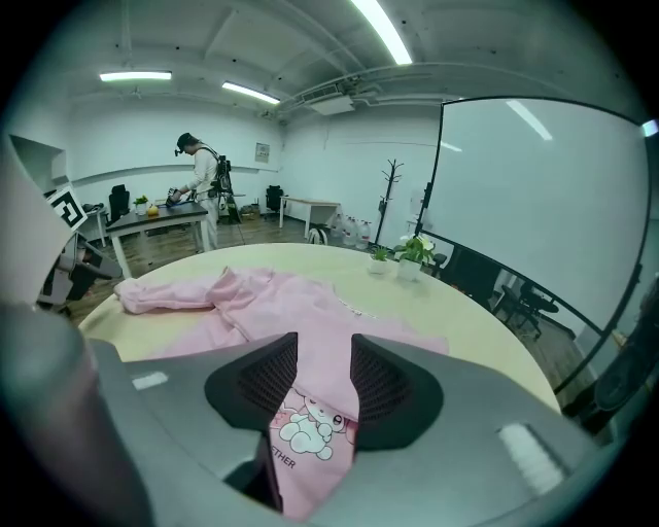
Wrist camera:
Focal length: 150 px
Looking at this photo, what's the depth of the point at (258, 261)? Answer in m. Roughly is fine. approximately 0.44 m
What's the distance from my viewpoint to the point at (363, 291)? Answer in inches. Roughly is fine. approximately 15 in
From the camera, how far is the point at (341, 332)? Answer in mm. approximately 237 mm
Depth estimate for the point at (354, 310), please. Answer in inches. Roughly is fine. approximately 12 in
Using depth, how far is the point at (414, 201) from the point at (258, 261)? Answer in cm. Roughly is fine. approximately 275 cm
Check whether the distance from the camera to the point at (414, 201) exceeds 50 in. yes
